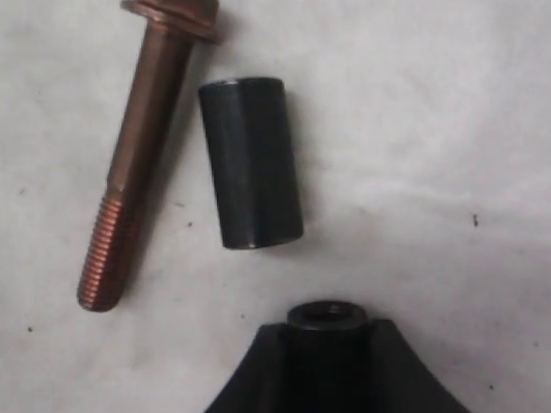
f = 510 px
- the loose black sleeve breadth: 17 mm
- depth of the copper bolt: 107 mm
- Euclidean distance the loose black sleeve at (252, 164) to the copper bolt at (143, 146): 25 mm
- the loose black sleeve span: 33 mm
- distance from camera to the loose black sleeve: 100 mm
